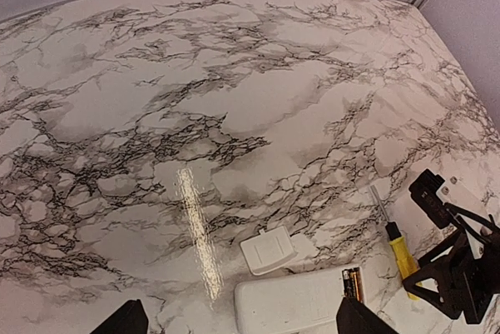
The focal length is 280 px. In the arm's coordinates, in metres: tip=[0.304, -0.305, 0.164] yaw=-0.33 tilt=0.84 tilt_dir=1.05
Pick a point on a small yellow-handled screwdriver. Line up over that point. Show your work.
Small yellow-handled screwdriver: at (406, 264)
Where the gripper would land: (206, 297)
Gap right in the image ~ 0.217 m
Gap up in the image ~ 0.018 m
Image right, in the arm's axes = (cos(yaw), sin(yaw)) = (cos(-0.33), sin(-0.33)) = (0.946, -0.324)
Image up, in the arm's axes = (-sin(yaw), cos(yaw)) = (0.324, 0.946)
Move = gap right * image right + gap up * image up = 0.217 * (0.946, -0.324) + 0.018 * (0.324, 0.946) = (0.211, -0.053) m
Target = tip + move = (0.304, -0.305) + (0.211, -0.053) = (0.515, -0.358) m
Length of the move = sqrt(0.211**2 + (-0.053)**2) = 0.218 m
Lined up to begin with (within 0.02 m)? 0.218 >= 0.02, so no
